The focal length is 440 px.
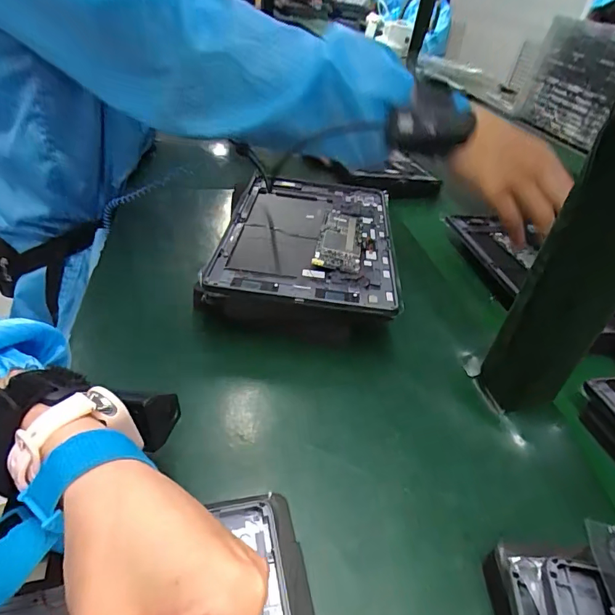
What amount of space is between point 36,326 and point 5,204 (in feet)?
1.464

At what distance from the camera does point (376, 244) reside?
45.0 centimetres

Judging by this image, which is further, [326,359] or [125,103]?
[125,103]

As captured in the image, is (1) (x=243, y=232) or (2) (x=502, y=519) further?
(1) (x=243, y=232)

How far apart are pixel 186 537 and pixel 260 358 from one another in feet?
0.717

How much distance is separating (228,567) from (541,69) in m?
1.341

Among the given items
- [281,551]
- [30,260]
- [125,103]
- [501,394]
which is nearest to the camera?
[281,551]

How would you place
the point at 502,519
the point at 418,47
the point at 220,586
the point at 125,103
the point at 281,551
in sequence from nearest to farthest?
the point at 220,586 → the point at 281,551 → the point at 502,519 → the point at 125,103 → the point at 418,47

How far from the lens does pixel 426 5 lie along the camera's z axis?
1533 mm

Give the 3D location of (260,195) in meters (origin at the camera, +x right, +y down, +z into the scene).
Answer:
(-0.056, -0.135, 0.521)

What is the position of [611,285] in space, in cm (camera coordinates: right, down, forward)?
(19.6, -1.4, 28.1)

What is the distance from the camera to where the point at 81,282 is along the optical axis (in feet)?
2.075

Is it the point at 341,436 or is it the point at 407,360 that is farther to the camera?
the point at 407,360

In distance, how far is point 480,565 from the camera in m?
0.258

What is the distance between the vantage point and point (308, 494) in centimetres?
28.3

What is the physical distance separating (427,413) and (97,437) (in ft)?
0.799

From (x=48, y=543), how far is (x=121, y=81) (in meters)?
0.394

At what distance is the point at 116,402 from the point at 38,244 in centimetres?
51.9

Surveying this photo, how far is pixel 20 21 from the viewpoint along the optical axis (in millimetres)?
447

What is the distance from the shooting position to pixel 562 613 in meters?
0.198

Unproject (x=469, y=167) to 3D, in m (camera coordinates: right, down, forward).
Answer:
(0.148, -0.127, 0.397)

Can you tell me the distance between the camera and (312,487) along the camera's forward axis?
0.944 ft

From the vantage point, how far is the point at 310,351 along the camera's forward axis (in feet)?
1.239
